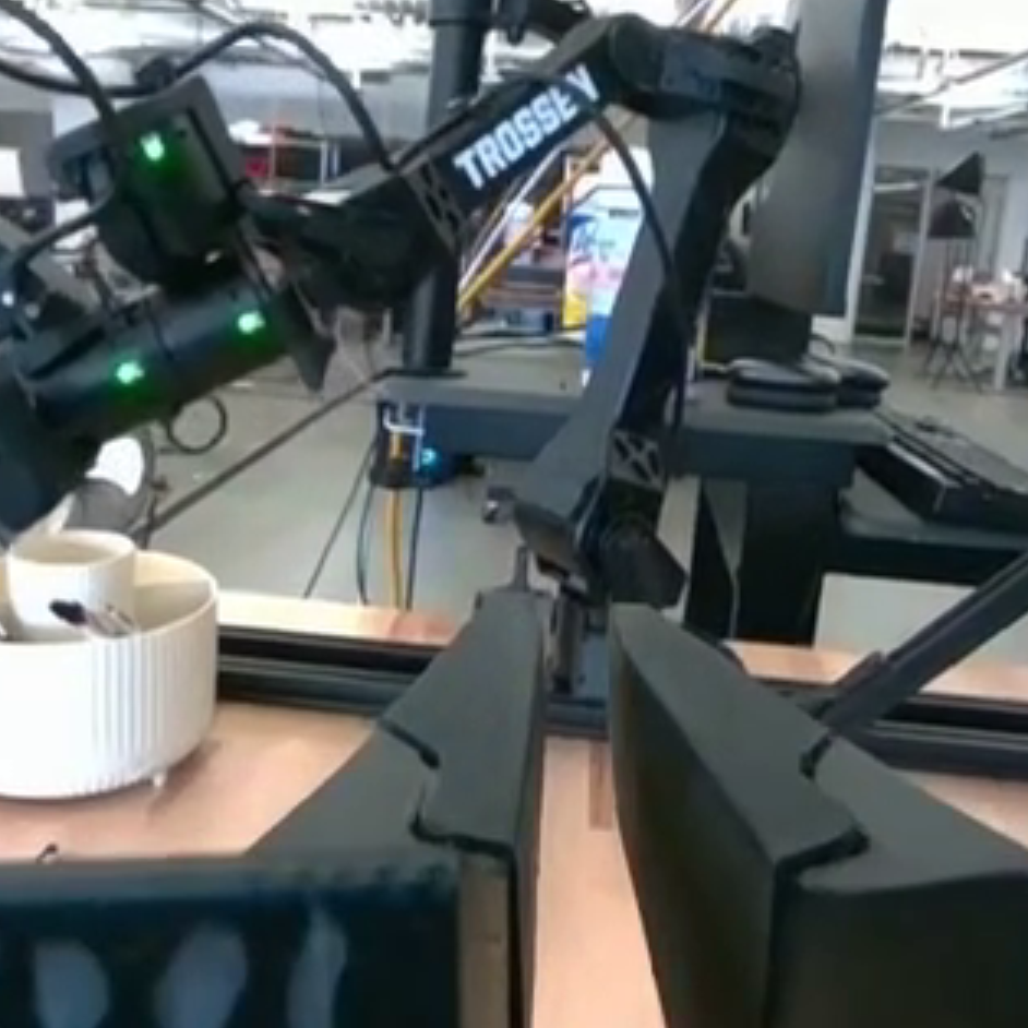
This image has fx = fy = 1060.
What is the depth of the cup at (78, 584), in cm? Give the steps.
Physical size ≈ 6.0 cm
Endpoints: (8, 584), (135, 584)
Size in the image = 135 − 8 = 127 px
Distance from the camera = focal length × physical size ÷ size in the image = 1060 × 6.0 ÷ 127 = 50.1 cm
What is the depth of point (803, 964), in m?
0.059
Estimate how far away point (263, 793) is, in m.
0.546
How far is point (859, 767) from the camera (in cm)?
7.1
